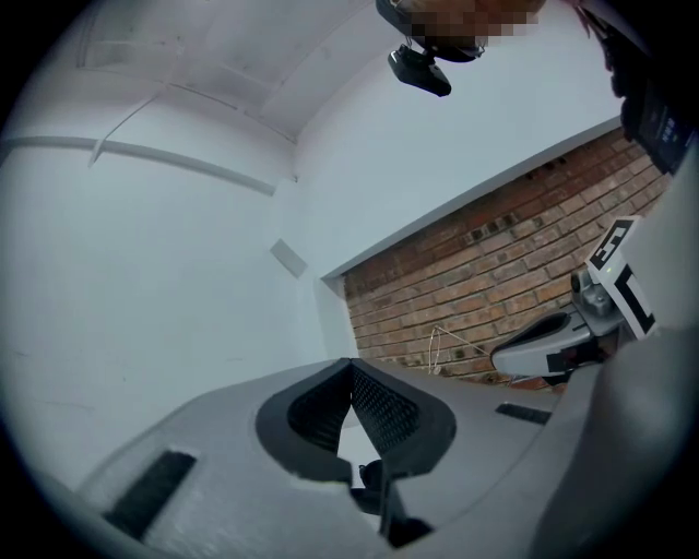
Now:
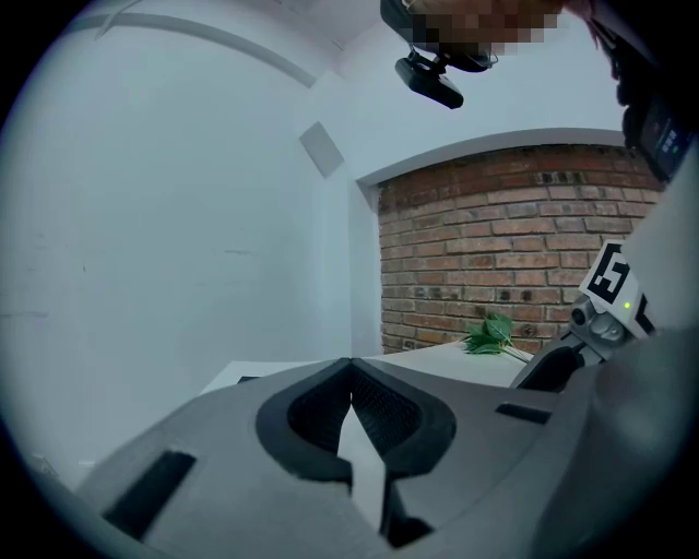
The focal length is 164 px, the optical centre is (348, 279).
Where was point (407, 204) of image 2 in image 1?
[366, 289]
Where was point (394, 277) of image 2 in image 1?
[368, 352]
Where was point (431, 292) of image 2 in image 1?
[399, 361]
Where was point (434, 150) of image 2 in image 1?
[370, 247]
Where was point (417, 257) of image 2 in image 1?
[381, 333]
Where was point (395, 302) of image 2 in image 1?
hidden
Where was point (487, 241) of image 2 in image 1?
[433, 311]
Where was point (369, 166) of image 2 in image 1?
[327, 266]
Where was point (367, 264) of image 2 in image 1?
[342, 346]
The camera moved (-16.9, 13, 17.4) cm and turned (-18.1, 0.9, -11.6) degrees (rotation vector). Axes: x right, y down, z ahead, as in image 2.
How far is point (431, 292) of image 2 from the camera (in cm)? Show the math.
Same point in image 1: (399, 361)
Lens distortion: too large to triangulate
Depth ~ 61.3 cm
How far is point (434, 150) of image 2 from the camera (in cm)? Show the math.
Same point in image 1: (370, 247)
Lens distortion: too large to triangulate
Depth ~ 45.0 cm
